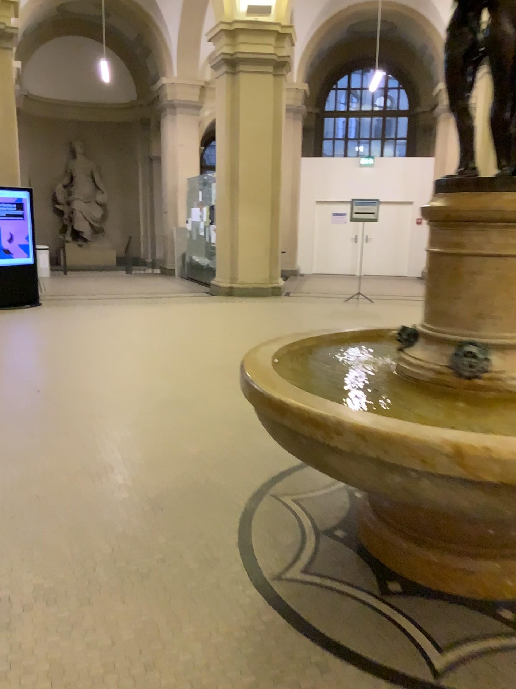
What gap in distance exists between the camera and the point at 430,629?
1.97 meters

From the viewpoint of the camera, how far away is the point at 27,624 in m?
1.97

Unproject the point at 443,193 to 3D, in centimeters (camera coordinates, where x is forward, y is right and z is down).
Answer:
(221, 72, -55)

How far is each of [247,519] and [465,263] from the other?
1346mm

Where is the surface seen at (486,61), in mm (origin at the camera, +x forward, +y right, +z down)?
(2080, 834, -998)

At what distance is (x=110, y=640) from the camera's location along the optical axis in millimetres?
1897

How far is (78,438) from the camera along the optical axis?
3637 millimetres

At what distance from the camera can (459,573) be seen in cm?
216

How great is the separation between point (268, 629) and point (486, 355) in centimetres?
125

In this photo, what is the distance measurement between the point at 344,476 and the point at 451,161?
1273 mm

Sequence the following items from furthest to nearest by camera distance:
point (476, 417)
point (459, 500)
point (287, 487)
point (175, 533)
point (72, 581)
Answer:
point (287, 487)
point (175, 533)
point (72, 581)
point (476, 417)
point (459, 500)

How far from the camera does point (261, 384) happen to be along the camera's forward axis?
2.08m

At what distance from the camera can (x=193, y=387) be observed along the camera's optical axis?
4684 millimetres

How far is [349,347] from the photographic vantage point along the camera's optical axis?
10.1 ft

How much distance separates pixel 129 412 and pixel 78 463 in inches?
34.0

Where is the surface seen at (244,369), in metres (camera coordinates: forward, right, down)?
(2.32, -0.05, 0.13)

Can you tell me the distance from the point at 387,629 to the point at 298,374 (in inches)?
41.5

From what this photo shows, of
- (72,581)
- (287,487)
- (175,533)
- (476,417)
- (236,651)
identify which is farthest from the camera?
(287,487)

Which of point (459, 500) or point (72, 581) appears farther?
point (72, 581)

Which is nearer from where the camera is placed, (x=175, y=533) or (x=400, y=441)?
(x=400, y=441)

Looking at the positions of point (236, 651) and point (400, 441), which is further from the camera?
point (236, 651)

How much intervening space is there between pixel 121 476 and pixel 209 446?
24.8 inches

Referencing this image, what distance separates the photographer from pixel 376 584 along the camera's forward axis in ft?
7.35
